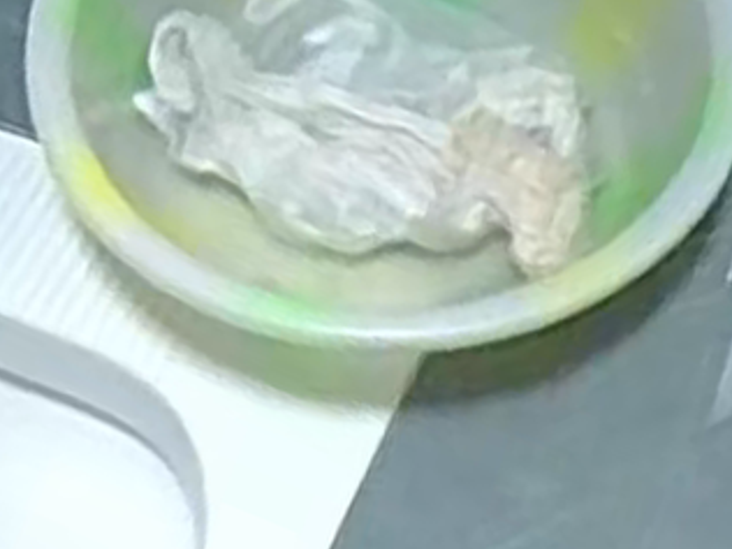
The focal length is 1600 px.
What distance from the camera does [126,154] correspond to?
878 millimetres

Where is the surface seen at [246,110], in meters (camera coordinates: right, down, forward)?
(-0.065, -0.090, 0.883)

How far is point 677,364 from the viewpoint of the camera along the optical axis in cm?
85.1

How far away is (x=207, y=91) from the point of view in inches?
35.07

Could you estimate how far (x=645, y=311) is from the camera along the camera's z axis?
861mm

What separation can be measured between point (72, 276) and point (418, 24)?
0.25 metres

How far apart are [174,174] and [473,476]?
0.23m

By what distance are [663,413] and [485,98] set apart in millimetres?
196

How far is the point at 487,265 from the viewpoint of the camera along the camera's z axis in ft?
2.77

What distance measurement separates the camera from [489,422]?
0.83 meters

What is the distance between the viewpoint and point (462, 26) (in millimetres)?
926

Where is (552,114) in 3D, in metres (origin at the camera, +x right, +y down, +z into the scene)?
(0.103, -0.088, 0.877)

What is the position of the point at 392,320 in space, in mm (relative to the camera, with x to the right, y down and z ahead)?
(13, 22, 763)

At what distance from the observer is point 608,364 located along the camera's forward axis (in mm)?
851

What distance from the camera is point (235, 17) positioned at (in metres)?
0.92
